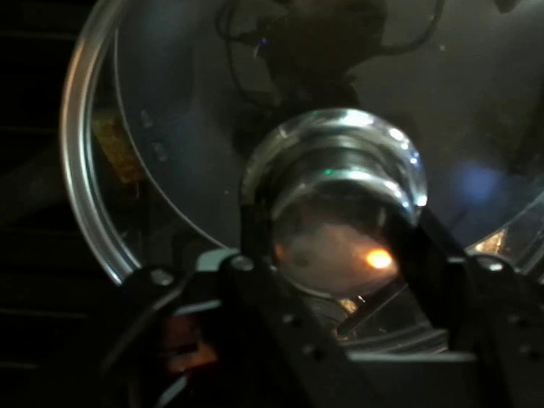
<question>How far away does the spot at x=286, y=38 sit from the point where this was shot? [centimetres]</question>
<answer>17.6 centimetres.</answer>
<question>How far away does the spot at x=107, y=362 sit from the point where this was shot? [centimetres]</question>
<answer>9.1 centimetres.</answer>
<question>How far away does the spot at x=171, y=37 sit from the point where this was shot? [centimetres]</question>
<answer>17.4 centimetres.</answer>
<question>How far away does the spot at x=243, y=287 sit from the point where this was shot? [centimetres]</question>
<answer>11.5 centimetres.</answer>
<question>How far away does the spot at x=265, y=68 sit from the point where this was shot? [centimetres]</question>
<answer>18.0 centimetres.</answer>
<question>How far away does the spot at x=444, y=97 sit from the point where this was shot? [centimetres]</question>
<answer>18.6 centimetres.</answer>
